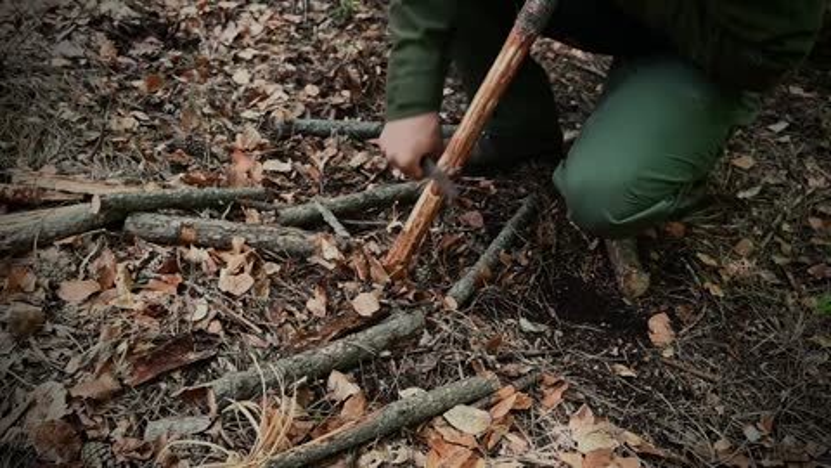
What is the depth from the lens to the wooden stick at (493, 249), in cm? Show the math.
Opposite edges: (537, 199), (446, 307)
Real span across the line of sight: about 43.7 cm
Span in pixels = sqrt((537 - 446)^2 + (307 - 199)^2) = 141 px
Focal length: about 760 px
Depth = focal length * real span / span in pixels = 760 * 43.7 / 141 = 235.5 cm
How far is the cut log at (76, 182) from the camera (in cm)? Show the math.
Opposite edges: (10, 176), (141, 190)
Real span across the line of sight: about 38.0 cm
Span in pixels = sqrt((141 - 10)^2 + (190 - 176)^2) = 132 px
Depth = focal length * real span / span in pixels = 760 * 38.0 / 132 = 218.8 cm
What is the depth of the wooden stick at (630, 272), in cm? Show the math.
Opposite edges: (619, 238), (639, 297)
Real span across the line of sight: about 19.6 cm
Span in pixels = sqrt((639 - 619)^2 + (297 - 238)^2) = 62 px
Depth = focal length * real span / span in pixels = 760 * 19.6 / 62 = 240.3 cm
